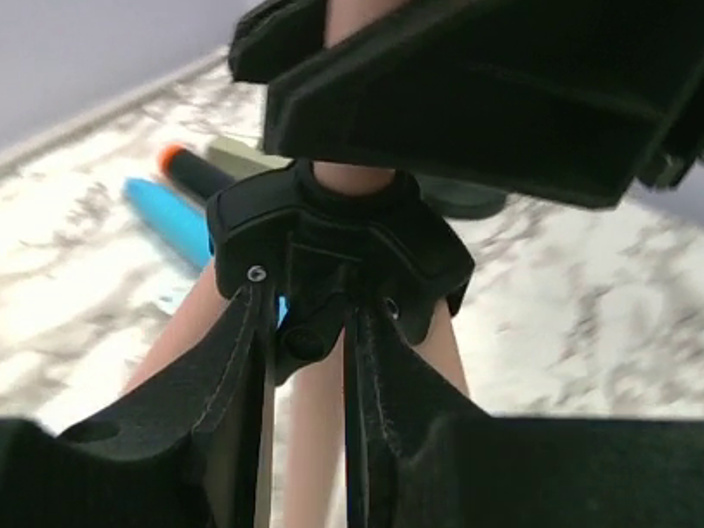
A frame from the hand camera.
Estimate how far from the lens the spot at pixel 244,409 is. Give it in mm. Roughly 89 mm from the viewpoint.
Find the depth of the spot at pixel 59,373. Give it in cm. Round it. Looks like 45 cm.
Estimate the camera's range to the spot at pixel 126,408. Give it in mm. Somewhere near 82 mm.
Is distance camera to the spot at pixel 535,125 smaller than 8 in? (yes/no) Yes.
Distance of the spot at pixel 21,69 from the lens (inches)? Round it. 24 in.
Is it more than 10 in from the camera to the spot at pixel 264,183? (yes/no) No.
